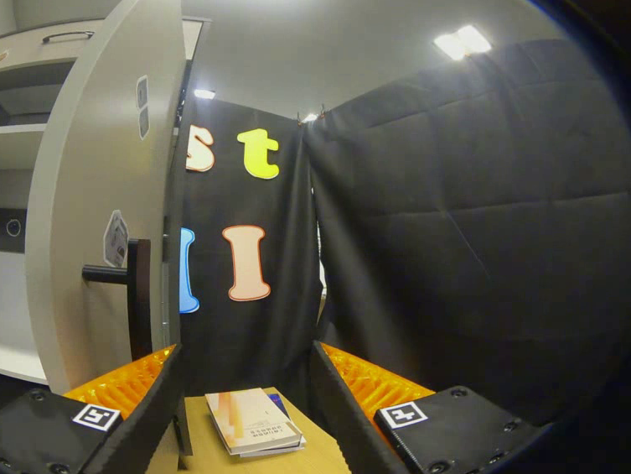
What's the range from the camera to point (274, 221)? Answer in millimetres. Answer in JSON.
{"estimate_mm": 1014}
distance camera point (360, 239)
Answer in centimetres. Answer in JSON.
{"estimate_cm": 93.5}
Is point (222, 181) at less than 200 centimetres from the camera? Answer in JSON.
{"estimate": true}
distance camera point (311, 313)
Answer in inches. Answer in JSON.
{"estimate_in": 40.4}
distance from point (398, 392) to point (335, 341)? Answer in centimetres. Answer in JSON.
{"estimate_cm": 96.9}
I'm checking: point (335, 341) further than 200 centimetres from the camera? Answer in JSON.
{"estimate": false}
